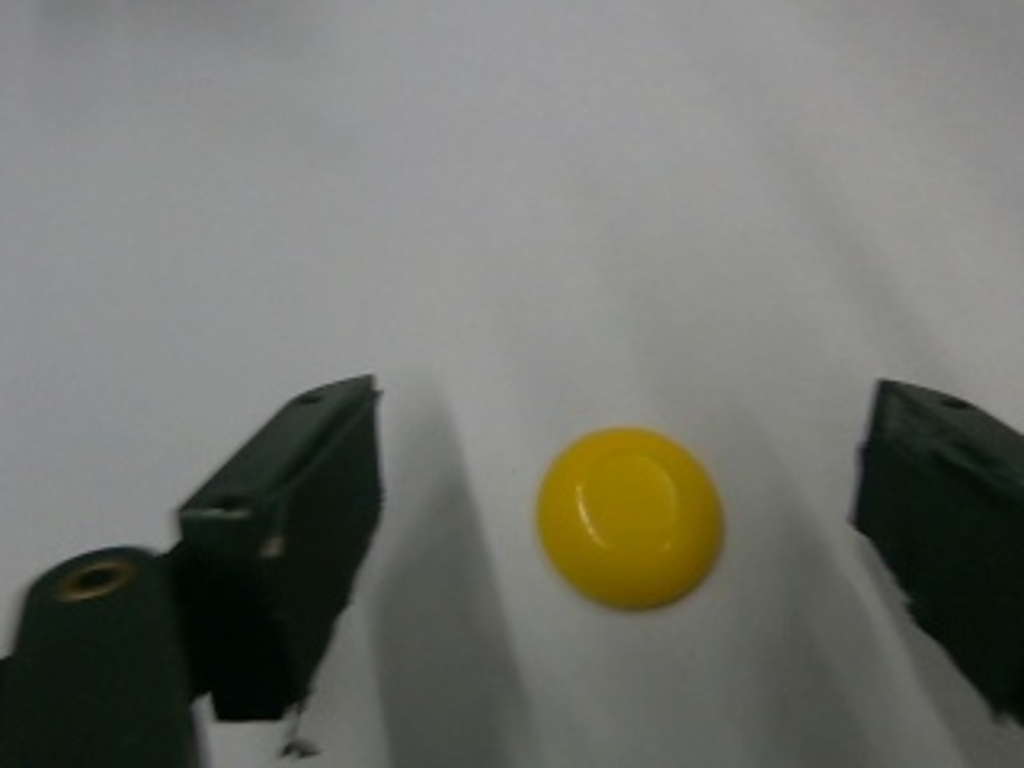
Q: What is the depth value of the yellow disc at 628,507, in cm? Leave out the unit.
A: 10.9
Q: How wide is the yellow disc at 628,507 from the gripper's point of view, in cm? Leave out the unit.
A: 2.9
